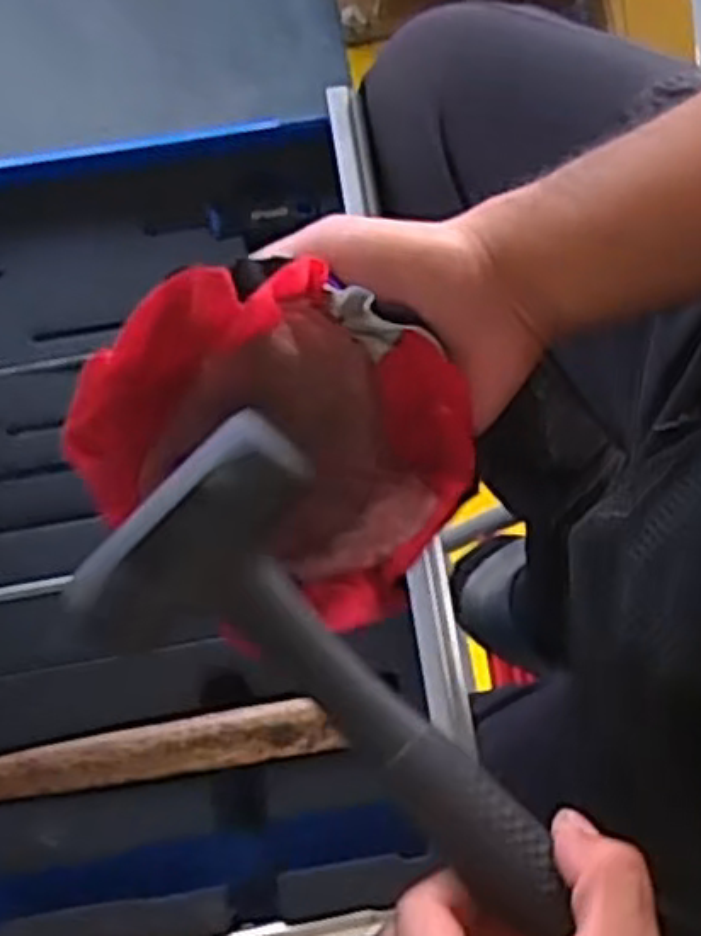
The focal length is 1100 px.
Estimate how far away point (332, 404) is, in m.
0.382
